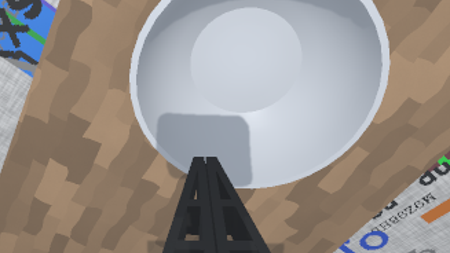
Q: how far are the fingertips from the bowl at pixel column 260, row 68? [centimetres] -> 7.6 cm.
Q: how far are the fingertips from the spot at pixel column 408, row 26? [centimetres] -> 13.1 cm.
